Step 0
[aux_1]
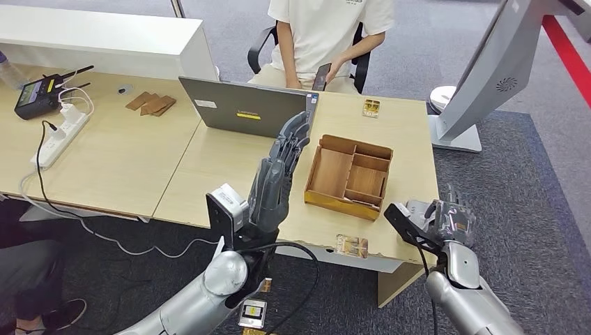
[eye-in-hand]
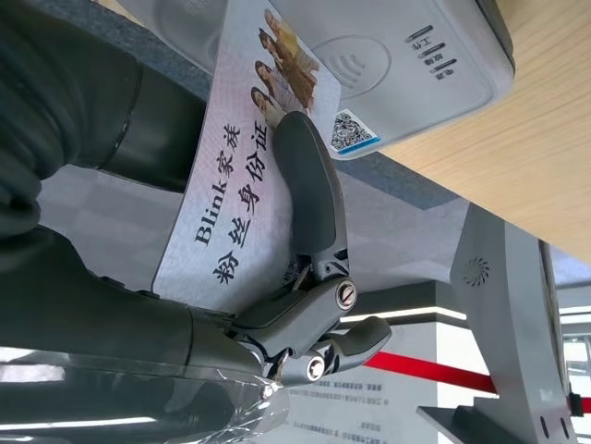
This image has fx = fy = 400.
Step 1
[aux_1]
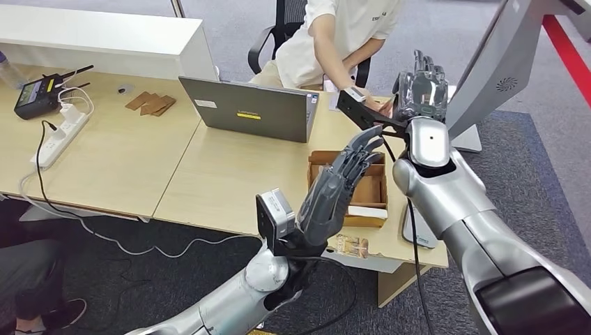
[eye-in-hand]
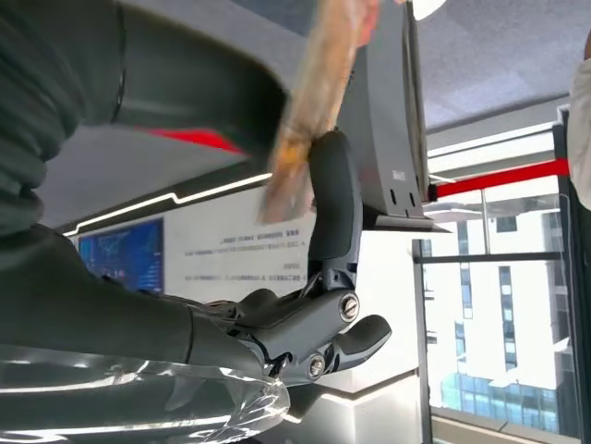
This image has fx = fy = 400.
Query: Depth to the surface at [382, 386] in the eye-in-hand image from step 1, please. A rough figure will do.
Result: The depth is 3.3 metres.
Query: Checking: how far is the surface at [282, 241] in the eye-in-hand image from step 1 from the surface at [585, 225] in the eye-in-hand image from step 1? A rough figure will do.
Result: Straight line: 2.5 metres.
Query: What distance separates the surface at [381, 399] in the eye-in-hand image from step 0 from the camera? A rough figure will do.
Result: I'd estimate 3.2 metres.
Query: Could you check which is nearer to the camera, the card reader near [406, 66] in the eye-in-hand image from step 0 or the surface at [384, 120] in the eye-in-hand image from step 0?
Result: The card reader near [406, 66] in the eye-in-hand image from step 0 is the nearer one.
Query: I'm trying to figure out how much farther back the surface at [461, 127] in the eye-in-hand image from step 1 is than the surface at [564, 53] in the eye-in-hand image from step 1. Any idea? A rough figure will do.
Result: 1.2 metres more distance.
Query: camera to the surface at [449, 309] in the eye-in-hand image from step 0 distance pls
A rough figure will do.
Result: Approximately 3.2 metres.
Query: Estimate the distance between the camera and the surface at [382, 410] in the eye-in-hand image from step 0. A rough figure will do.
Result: I'd say 3.1 metres.
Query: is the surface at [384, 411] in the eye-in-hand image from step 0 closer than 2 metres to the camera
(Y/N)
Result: N
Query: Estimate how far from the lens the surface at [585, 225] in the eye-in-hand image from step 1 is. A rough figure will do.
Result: Roughly 2.8 metres from the viewpoint.
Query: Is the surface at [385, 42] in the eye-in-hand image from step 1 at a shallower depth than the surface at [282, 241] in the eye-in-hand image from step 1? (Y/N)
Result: Y
